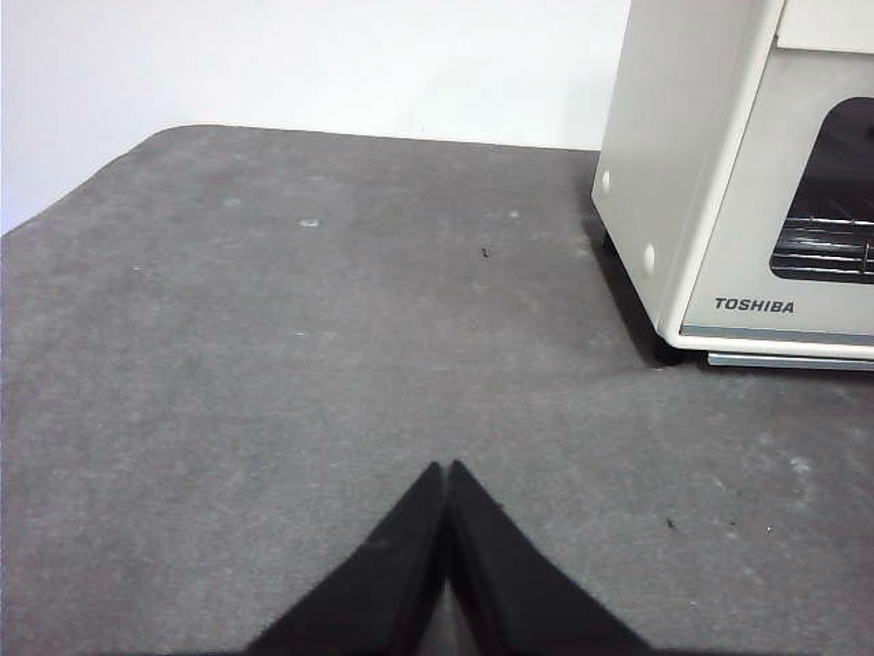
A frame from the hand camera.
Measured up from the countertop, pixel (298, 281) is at zero centimetres.
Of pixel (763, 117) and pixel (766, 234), pixel (766, 234) is lower.
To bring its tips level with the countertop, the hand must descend twelve centimetres.
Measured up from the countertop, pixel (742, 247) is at nine centimetres.
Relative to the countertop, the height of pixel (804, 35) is eighteen centimetres.
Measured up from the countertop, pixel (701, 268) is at eight centimetres.
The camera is twenty-one centimetres above the countertop.
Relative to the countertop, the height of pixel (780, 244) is nine centimetres.
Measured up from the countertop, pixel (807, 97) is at sixteen centimetres.
